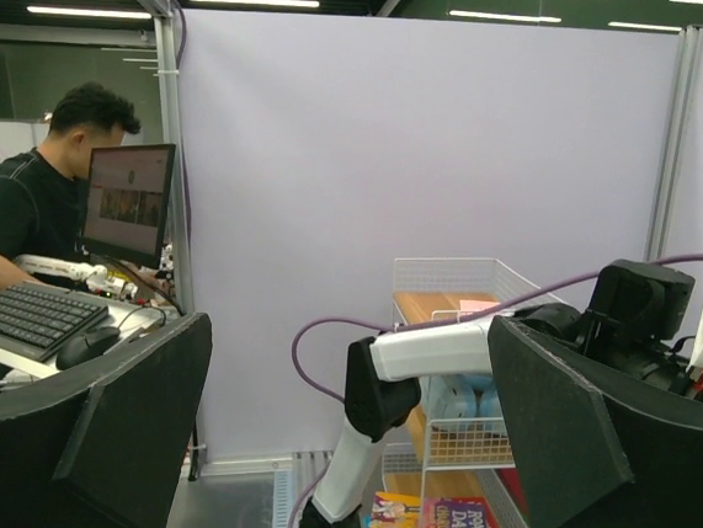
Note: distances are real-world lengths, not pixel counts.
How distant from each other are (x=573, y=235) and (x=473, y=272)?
253 millimetres

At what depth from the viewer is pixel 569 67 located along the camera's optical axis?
3.107ft

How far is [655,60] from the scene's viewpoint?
0.968 m

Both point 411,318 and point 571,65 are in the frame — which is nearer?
point 411,318

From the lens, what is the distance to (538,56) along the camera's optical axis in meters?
0.935

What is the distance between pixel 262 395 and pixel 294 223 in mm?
379

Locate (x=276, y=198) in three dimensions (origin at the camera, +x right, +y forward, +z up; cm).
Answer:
(-14.6, 94.1, 12.7)

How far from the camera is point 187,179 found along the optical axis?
91.5 cm

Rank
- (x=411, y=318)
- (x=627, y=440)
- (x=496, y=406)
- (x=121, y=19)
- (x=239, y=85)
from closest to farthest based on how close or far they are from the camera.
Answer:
(x=627, y=440) → (x=496, y=406) → (x=411, y=318) → (x=239, y=85) → (x=121, y=19)

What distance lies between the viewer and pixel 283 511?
0.918 meters

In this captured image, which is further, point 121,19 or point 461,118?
point 121,19

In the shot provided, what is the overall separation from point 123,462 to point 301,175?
86.8 cm

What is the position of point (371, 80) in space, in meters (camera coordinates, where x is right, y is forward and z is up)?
(0.037, 0.909, 0.346)

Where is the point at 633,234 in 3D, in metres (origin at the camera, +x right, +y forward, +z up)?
(0.623, 1.050, 0.065)

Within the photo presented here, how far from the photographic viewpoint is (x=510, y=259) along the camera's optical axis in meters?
1.024

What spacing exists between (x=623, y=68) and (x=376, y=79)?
509mm

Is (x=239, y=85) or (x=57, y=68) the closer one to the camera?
(x=239, y=85)

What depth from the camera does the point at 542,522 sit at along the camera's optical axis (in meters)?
0.105

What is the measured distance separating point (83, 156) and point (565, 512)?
138.4 centimetres

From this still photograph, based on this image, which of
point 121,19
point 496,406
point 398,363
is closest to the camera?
point 398,363

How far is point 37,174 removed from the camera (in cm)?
118.9

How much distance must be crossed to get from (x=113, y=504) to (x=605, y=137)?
1109mm

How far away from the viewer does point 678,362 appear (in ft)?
1.245
